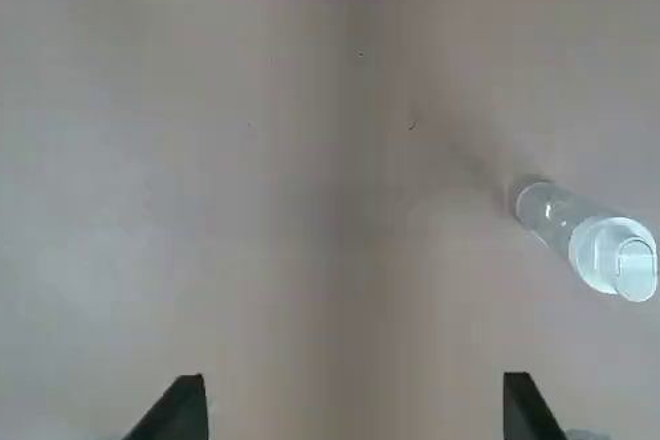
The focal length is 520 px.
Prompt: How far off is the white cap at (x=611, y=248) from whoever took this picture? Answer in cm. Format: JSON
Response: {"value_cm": 36.8}

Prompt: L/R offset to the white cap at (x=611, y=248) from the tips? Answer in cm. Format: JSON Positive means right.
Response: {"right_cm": 16.9}

